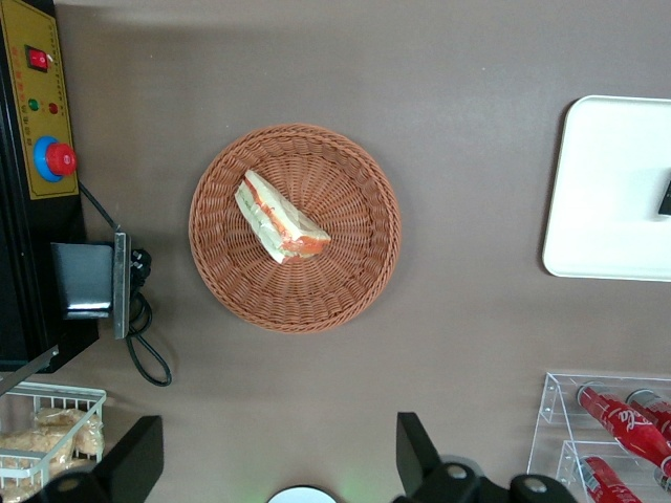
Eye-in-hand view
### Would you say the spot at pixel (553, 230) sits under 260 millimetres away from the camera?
no

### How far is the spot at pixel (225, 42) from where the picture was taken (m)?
about 0.558 metres

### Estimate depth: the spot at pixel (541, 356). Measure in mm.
about 659 millimetres

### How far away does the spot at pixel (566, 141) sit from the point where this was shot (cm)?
about 59.0 centimetres

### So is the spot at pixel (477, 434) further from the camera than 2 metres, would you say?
no

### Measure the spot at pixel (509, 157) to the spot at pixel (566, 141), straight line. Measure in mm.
about 85 millimetres

